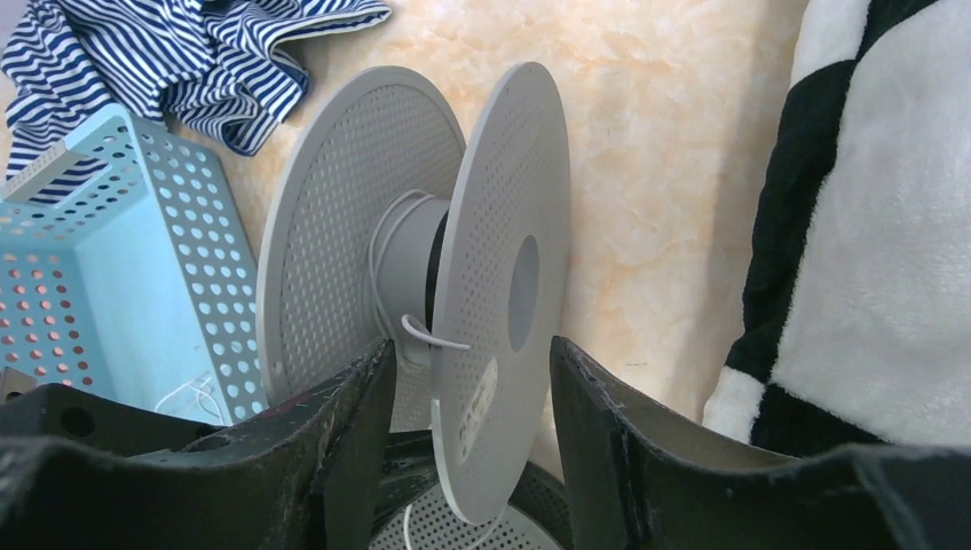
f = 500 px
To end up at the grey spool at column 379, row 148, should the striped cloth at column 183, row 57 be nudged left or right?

Right.

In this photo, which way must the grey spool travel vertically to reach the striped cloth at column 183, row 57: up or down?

Up.

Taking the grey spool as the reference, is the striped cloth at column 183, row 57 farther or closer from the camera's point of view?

Farther.

